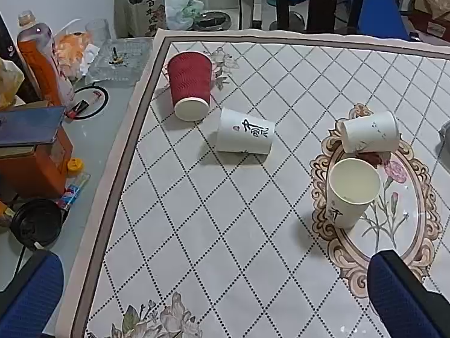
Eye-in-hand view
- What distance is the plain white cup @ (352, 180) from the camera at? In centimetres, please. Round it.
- 48 cm.
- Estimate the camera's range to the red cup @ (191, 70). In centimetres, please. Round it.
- 67 cm.
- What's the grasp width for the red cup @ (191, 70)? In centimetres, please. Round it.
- 7 cm.
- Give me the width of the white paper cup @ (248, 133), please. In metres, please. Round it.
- 0.06 m.
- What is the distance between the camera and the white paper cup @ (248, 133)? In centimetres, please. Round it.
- 58 cm.
